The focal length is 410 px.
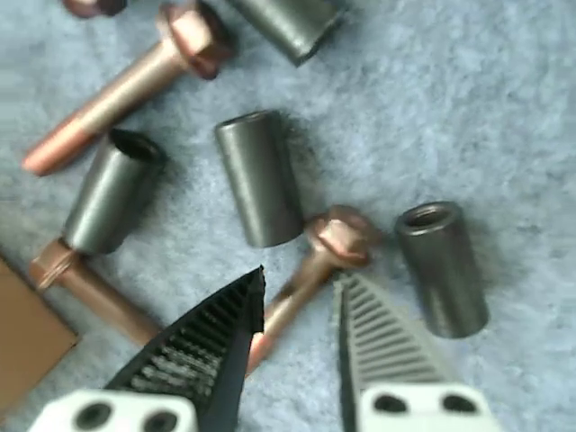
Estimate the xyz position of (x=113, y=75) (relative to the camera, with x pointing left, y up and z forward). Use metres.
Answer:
(0.051, 0.041, 0.119)

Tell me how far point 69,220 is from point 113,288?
30mm

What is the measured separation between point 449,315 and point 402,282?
19 mm

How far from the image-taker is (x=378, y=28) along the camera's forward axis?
0.102m

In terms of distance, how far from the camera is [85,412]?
72 millimetres

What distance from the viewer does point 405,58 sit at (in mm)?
104

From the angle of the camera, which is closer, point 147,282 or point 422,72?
point 422,72

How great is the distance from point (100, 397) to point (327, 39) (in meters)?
0.095

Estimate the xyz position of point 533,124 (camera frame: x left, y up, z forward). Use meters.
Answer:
(-0.063, 0.023, 0.104)

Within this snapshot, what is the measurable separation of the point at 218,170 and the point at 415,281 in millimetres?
66

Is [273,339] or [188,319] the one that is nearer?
[188,319]

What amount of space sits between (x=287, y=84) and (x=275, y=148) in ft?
0.064

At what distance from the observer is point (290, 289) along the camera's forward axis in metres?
0.127

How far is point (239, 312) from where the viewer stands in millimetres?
107

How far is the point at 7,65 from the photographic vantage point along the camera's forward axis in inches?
4.86

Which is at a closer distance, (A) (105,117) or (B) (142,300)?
(A) (105,117)

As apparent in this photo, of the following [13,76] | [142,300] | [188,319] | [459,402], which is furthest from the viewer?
[142,300]

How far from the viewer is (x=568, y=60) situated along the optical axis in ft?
0.321

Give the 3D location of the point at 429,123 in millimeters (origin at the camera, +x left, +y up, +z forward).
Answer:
(-38, 24, 108)

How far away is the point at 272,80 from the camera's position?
0.365 feet

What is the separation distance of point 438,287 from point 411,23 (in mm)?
67

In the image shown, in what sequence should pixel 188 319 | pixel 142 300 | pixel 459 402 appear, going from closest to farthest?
pixel 459 402 < pixel 188 319 < pixel 142 300

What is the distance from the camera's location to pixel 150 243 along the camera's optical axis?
0.138m
